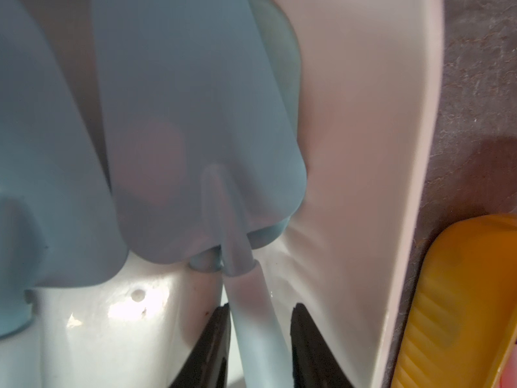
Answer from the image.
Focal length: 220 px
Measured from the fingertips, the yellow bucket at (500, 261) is 0.17 m away.
